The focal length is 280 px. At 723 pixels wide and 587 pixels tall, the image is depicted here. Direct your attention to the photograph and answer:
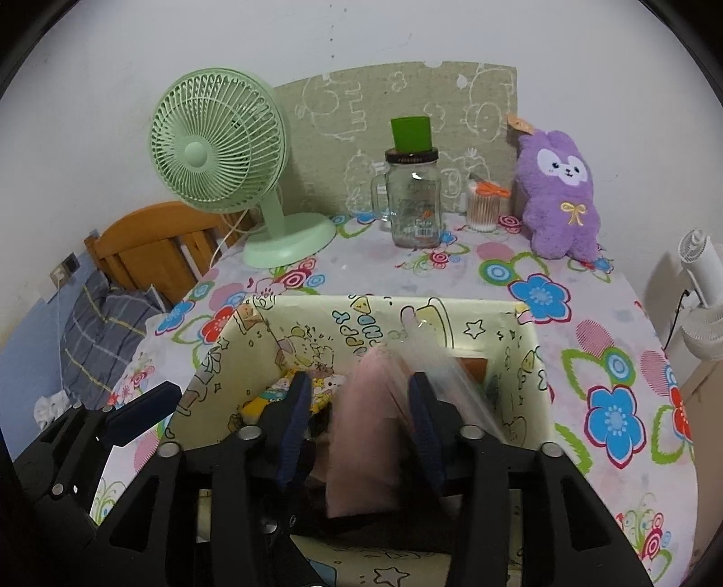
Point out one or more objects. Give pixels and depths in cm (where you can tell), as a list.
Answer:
- pale yellow cartoon-print box [529, 357]: 12.7 cm
- green desk fan [221, 149]: 26.2 cm
- purple plush [561, 194]: 29.3 cm
- blurred pink packet [366, 452]
- yellow tissue pack [264, 400]

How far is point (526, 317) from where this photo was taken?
0.464 feet

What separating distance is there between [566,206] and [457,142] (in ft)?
0.702

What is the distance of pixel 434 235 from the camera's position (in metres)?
0.376

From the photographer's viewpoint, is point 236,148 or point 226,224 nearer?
point 236,148

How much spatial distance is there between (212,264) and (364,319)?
649 mm

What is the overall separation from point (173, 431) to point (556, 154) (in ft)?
1.762

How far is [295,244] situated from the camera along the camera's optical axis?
42.9cm

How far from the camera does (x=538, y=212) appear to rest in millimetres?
323

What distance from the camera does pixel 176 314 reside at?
379 millimetres

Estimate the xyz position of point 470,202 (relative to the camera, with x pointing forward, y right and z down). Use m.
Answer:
(0.399, 0.178, -0.172)

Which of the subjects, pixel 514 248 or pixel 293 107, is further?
pixel 293 107

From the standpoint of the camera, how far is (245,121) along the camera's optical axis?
0.244 m

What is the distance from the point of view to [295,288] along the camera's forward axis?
37.1 centimetres

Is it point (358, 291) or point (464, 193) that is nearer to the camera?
point (358, 291)

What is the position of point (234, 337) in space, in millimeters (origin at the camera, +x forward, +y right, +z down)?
(176, -86, 20)

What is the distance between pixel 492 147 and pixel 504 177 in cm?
6.0

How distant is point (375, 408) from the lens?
0.114 meters
